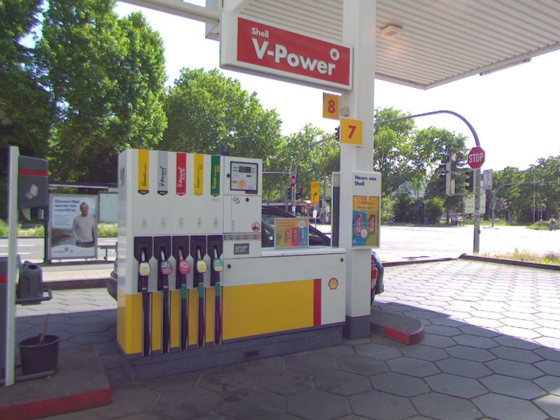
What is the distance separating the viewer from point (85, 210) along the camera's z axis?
13118 mm

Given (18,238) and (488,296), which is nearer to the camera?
(488,296)

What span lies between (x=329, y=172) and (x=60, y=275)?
726cm

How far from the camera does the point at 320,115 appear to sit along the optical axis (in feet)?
16.8

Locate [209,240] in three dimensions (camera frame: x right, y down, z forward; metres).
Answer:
(-0.65, 0.27, 3.96)

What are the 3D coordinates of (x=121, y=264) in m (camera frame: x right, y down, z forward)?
(-1.32, 0.43, 3.59)

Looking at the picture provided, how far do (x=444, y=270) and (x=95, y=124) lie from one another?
105ft

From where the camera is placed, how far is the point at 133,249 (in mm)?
3662

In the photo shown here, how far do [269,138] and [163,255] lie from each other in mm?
55190

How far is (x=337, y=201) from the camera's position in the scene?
5.12 meters

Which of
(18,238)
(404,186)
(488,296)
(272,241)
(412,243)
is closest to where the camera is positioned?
(272,241)

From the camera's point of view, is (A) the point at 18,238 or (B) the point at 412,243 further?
(B) the point at 412,243

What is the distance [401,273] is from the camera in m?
10.4

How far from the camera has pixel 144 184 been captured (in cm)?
370

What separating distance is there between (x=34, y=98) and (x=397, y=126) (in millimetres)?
52522

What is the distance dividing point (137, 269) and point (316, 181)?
14.7 m

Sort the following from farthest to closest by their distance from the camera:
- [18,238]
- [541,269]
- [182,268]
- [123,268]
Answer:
[18,238]
[541,269]
[182,268]
[123,268]

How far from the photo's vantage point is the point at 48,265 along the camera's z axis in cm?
1142

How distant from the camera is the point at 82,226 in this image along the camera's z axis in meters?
13.1

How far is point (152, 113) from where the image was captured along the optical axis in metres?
42.4

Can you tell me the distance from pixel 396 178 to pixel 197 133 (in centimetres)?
3080

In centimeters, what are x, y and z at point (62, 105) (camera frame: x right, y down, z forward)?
(-1995, -920, 3992)

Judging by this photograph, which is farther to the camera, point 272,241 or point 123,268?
point 272,241
